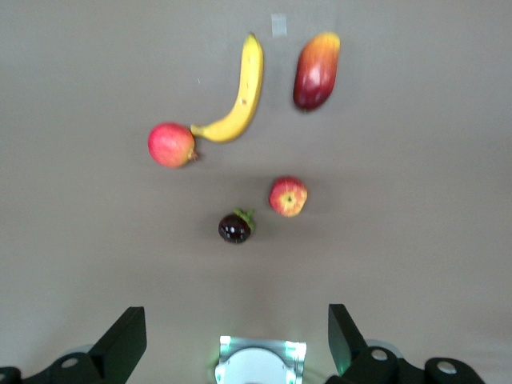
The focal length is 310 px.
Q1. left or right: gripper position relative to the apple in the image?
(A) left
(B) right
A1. (A)

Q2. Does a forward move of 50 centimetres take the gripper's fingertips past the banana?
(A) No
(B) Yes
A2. (B)

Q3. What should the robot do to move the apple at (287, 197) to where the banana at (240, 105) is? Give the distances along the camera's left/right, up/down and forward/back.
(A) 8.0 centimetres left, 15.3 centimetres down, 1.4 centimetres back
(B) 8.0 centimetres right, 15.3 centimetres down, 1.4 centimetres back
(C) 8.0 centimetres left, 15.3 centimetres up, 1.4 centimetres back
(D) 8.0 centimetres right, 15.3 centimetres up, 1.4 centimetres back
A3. (C)

